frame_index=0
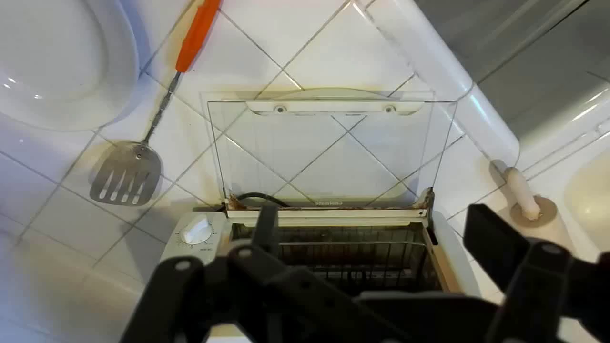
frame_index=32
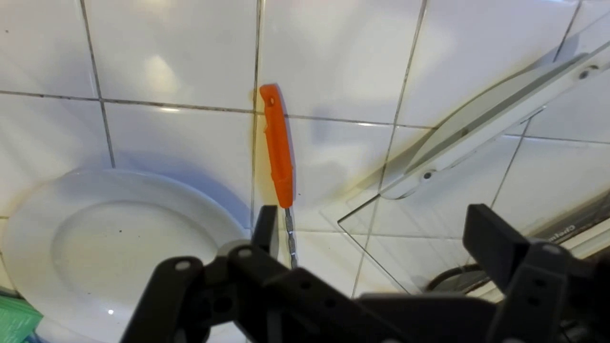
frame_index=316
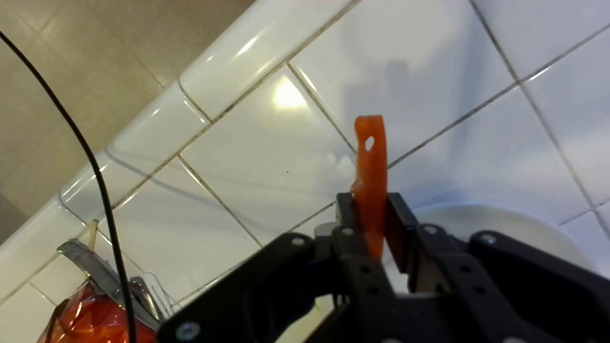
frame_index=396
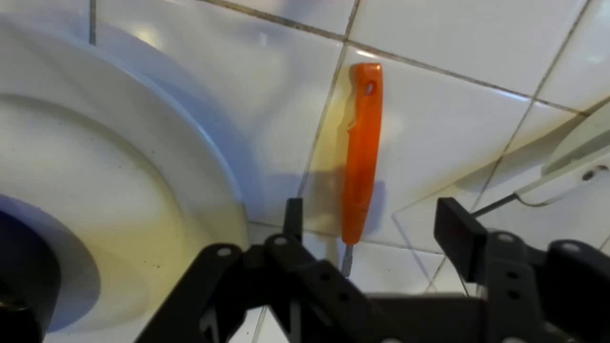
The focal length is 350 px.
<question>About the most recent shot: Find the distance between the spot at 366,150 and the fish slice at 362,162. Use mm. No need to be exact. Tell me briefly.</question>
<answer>Roughly 7 millimeters.</answer>
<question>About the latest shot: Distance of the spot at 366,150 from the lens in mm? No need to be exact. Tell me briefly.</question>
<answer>It's 181 millimeters away.</answer>
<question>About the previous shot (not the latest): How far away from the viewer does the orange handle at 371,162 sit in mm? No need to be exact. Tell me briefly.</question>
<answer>It's 160 millimeters away.</answer>
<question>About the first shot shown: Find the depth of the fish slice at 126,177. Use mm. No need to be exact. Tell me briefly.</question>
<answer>Looks like 466 millimeters.</answer>
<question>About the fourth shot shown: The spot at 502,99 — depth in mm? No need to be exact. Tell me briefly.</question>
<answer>About 187 millimeters.</answer>
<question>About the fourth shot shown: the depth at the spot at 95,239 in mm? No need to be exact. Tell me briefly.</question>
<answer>The camera is 191 millimeters from the spot at 95,239.</answer>
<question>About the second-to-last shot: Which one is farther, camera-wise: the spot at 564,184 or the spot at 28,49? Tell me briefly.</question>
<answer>The spot at 28,49 is the farther one.</answer>
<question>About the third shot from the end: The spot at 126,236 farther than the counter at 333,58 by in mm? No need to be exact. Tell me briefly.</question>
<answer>Around 57 millimeters deeper.</answer>
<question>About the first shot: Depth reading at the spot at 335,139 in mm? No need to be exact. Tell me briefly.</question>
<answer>The camera is 444 millimeters from the spot at 335,139.</answer>
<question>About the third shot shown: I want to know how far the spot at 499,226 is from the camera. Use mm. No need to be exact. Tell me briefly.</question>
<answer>It's 246 millimeters away.</answer>
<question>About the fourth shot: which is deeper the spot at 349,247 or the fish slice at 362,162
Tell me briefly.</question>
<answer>The spot at 349,247 is more distant.</answer>
